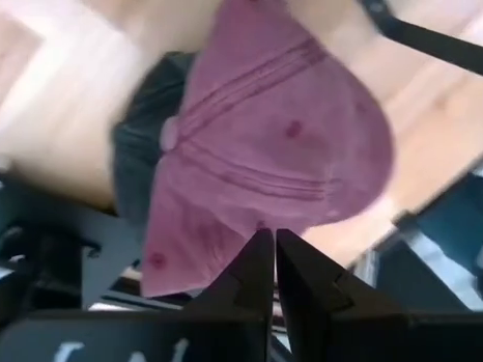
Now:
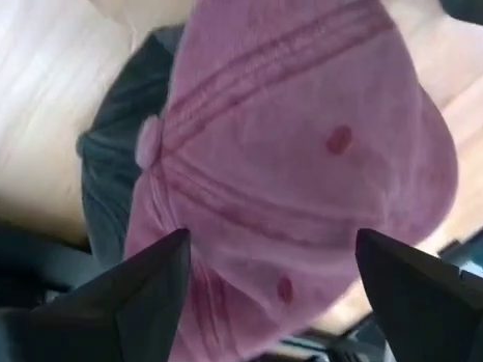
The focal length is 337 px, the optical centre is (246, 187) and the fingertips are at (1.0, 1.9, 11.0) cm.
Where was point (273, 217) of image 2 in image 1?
[254, 178]
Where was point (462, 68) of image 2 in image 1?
[399, 72]
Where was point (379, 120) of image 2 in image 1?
[322, 118]
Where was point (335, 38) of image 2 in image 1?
[288, 67]
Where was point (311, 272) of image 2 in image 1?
[279, 215]
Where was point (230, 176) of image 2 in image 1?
[226, 153]
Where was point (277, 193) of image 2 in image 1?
[257, 164]
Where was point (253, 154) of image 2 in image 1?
[240, 139]
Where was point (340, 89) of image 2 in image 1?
[294, 98]
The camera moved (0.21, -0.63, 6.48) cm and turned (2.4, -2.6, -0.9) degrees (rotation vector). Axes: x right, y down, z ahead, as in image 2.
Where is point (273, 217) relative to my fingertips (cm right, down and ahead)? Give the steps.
Same point in image 1: (254, 178)
Lens distortion: small
With the camera's turn undone = (254, 178) rotated by (-2.4, 2.6, 0.9) degrees = (269, 192)
Disparity in y = 192 - 217 = -25 px
Pixels from centre = 192 - 187 = 5 px
Depth = (focal length × move down - pixels from centre × move ahead) / disparity = (337 × (-0.63) - 5 × 6.48) / (-25) = (-212.31 - 32.4) / (-25) = -244.71 / (-25) = 9.8 cm
Right of the camera = (x - centre x) × depth / focal length = (273 - 246) × 9.8 / 337 = 0.8 cm
Down from the camera = (y - centre y) × depth / focal length = (217 - 187) × 9.8 / 337 = 0.9 cm
From the fingertips = (right, down, depth) - fingertips = (0.8, 0.9, 9.8) - (1.0, 1.9, 11.0) = (-0.2, -1.0, -1.2) cm
If I closed now, would that point be between the fingertips? maybe
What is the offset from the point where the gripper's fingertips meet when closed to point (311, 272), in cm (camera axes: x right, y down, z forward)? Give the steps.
Same point in image 1: (279, 215)
Lens distortion: small
With the camera's turn undone = (279, 215) rotated by (-2.4, 2.6, 0.9) degrees = (294, 230)
Disparity in y = 230 - 272 = -42 px
Pixels from centre = 230 - 187 = 43 px
Depth = (focal length × move down - pixels from centre × move ahead) / disparity = (337 × (-0.63) - 43 × 6.48) / (-42) = (-212.31 - 278.64) / (-42) = -490.95 / (-42) = 11.7 cm
Right of the camera = (x - centre x) × depth / focal length = (311 - 246) × 11.7 / 337 = 2.3 cm
Down from the camera = (y - centre y) × depth / focal length = (272 - 187) × 11.7 / 337 = 3.0 cm
From the fingertips = (right, down, depth) - fingertips = (2.3, 3.0, 11.7) - (1.0, 1.9, 11.0) = (1.3, 1.1, 0.7) cm
If I closed now, would that point be between the fingertips? maybe
